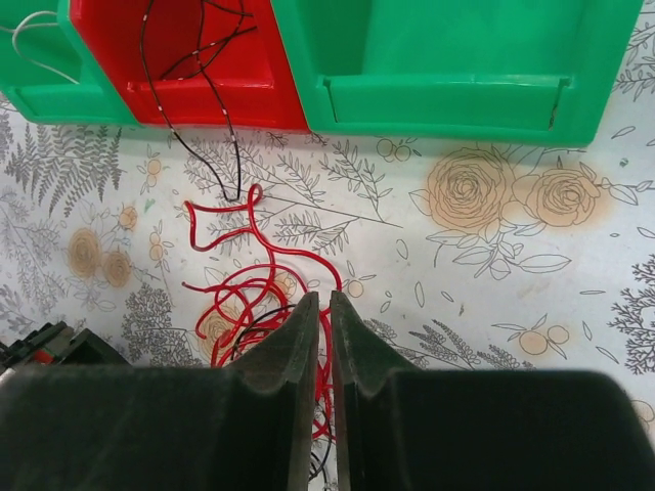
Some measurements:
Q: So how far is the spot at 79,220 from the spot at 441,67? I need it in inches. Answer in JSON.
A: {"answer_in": 11.4}
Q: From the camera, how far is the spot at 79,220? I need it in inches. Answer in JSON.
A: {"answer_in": 12.6}
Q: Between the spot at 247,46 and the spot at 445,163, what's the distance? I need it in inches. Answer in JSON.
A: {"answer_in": 5.7}
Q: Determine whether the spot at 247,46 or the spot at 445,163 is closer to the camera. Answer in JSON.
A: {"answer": "spot at 445,163"}
